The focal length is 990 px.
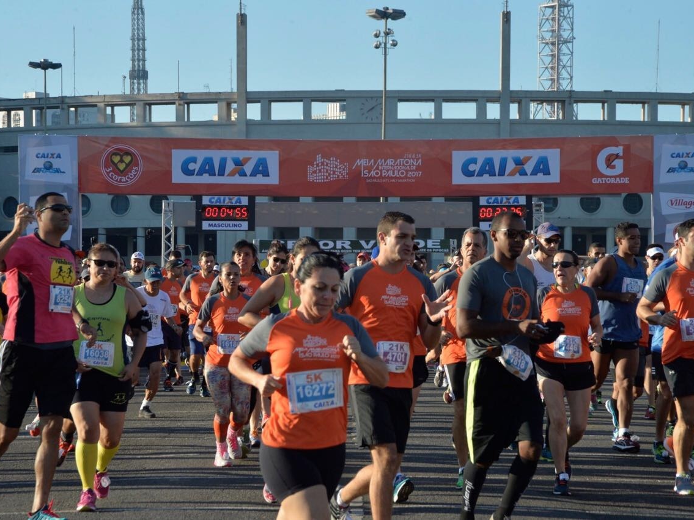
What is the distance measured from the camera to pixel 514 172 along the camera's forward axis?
23.1 metres

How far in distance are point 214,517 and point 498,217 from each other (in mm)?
2870

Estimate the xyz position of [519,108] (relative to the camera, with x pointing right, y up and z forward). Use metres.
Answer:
(9.99, 8.79, 57.33)

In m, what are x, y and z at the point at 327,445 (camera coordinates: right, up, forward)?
(-0.09, -0.89, 4.74)

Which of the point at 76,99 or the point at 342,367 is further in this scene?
the point at 76,99

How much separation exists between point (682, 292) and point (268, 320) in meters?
4.25

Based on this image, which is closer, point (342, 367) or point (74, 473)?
point (342, 367)

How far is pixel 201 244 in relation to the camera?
189 feet

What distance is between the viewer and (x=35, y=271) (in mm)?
6614

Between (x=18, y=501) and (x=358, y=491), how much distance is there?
301cm

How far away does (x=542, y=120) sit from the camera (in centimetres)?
5606

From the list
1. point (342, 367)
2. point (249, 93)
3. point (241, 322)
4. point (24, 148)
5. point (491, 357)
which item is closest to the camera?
point (342, 367)

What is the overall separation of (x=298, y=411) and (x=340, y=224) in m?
23.9

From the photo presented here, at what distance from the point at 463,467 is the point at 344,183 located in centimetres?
1646

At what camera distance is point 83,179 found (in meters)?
23.2

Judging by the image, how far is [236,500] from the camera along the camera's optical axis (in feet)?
24.5

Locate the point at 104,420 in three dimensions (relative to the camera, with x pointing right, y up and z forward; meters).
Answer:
(-1.78, -1.18, 7.22)

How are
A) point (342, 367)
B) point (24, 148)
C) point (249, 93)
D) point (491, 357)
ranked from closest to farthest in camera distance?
point (342, 367), point (491, 357), point (24, 148), point (249, 93)

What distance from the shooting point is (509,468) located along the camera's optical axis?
9134 millimetres

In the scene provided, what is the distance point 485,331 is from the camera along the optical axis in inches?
232

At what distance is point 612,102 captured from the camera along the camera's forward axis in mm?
57577

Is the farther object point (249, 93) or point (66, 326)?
point (249, 93)

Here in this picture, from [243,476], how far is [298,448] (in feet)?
12.9
